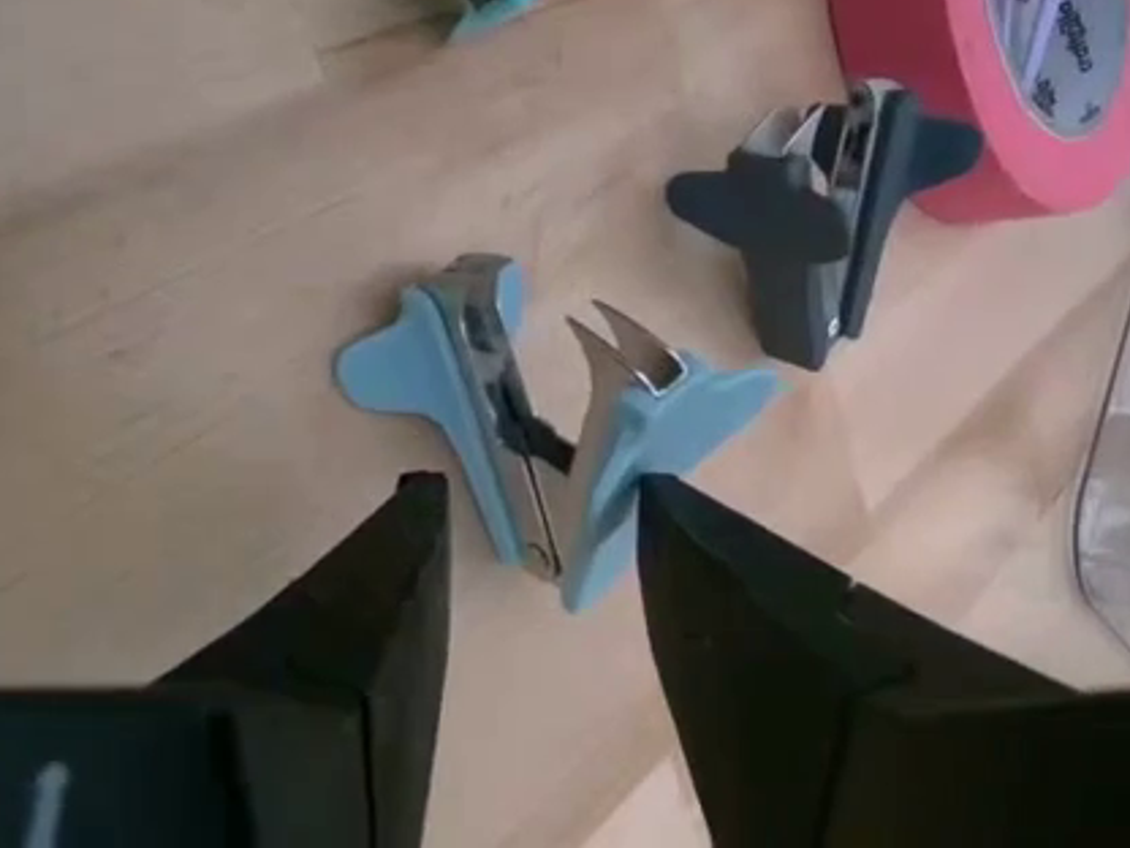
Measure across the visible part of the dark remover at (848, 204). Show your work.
Physical span ≈ 4.9 cm
Edges: (748, 270), (968, 125)
Span in pixels = sqrt((968 - 748)^2 + (270 - 125)^2) = 263 px
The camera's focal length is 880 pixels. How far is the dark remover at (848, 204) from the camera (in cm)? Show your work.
Depth = focal length * physical span / span in pixels = 880 * 4.9 / 263 = 16.4 cm
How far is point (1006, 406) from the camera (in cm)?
24.8
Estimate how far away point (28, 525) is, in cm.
10.6
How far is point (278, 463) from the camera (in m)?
0.124
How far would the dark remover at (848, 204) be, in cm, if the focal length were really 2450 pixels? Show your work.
Depth = focal length * physical span / span in pixels = 2450 * 4.9 / 263 = 45.6 cm
